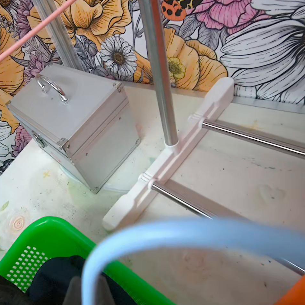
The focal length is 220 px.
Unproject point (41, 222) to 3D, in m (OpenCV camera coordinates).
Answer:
(-0.185, 0.112, 0.326)

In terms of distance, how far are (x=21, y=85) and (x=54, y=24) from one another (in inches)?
7.67

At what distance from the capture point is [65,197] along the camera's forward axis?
463mm

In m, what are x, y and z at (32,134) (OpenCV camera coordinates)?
(-0.278, -0.041, 0.454)

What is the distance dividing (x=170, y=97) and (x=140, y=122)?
0.701 ft

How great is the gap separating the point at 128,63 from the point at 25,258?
1.758 ft

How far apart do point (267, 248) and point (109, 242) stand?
39mm

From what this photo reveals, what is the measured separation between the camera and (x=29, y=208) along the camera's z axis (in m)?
0.46

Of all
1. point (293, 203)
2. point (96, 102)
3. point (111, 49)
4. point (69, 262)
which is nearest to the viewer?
point (69, 262)

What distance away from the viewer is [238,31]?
1.534ft

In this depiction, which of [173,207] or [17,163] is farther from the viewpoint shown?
[17,163]

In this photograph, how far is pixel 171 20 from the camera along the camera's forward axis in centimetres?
49.8

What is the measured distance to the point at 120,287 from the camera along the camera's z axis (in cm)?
30.5

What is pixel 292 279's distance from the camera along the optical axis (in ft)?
1.13

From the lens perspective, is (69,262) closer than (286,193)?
Yes

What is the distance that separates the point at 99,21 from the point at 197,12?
0.838 feet

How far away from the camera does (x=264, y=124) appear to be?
0.49 meters

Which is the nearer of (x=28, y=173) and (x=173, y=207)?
(x=173, y=207)

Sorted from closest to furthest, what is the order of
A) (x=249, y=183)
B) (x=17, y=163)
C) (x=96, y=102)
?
(x=96, y=102)
(x=249, y=183)
(x=17, y=163)

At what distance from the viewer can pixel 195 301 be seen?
1.099 feet

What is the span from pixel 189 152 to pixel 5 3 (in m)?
0.57

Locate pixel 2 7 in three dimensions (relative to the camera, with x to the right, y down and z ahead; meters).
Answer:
(-0.375, -0.348, 0.482)

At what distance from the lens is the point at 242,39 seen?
0.47 metres
